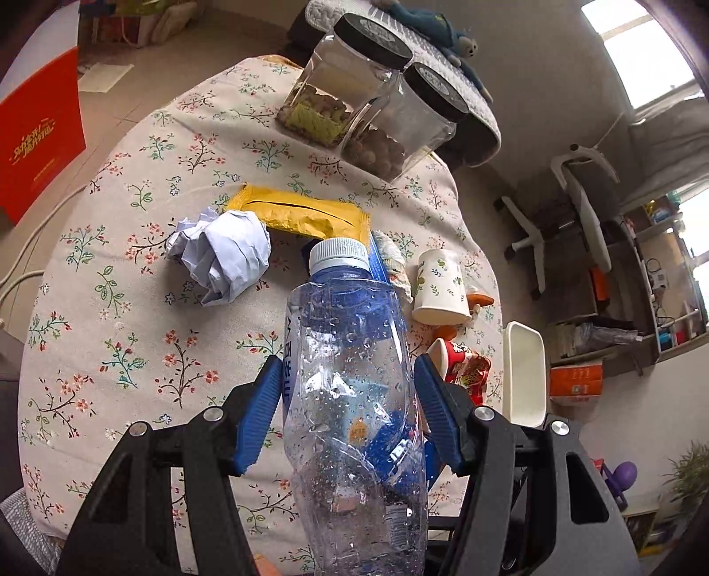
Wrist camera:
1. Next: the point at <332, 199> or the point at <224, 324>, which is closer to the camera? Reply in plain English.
Weighing the point at <332, 199> against the point at <224, 324> for camera distance, the nearer is the point at <224, 324>.
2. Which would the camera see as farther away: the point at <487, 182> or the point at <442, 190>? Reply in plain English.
Looking at the point at <487, 182> and the point at <442, 190>, the one further back is the point at <487, 182>.
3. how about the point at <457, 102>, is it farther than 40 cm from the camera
no
